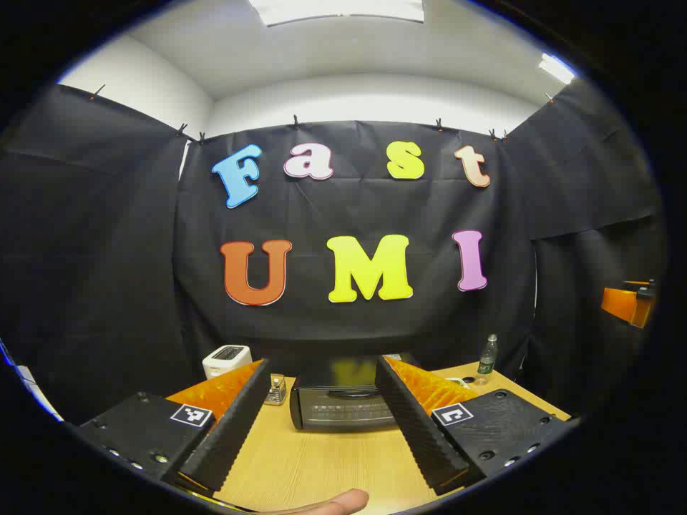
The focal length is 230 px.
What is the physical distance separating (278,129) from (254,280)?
906mm

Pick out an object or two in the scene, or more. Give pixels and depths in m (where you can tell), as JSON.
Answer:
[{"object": "small metal container", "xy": [277, 390], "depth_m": 0.580}, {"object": "white toaster", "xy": [227, 360], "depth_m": 0.569}, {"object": "black electric oven", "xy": [340, 406], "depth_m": 0.402}, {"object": "wooden table", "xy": [315, 465]}]

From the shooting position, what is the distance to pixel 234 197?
0.928 m

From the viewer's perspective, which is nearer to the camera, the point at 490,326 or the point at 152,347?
the point at 152,347

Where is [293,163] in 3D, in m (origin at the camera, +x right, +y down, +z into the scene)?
(-0.227, -0.506, 0.978)

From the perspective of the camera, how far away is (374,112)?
1.124 m

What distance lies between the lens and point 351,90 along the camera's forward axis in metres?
1.197

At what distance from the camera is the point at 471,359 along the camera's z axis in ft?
2.708

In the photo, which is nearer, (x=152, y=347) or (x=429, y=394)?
(x=429, y=394)

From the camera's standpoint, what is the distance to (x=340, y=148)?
1002 mm

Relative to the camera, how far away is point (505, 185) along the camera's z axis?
934mm

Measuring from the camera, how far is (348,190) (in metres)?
0.965

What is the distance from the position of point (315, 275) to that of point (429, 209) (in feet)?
1.991

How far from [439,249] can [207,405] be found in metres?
0.961

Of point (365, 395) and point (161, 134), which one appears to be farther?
point (161, 134)

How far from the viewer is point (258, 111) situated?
1.164 meters

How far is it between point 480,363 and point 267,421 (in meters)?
0.675

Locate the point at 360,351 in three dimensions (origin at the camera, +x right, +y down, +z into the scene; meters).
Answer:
(0.069, 0.401, 0.794)
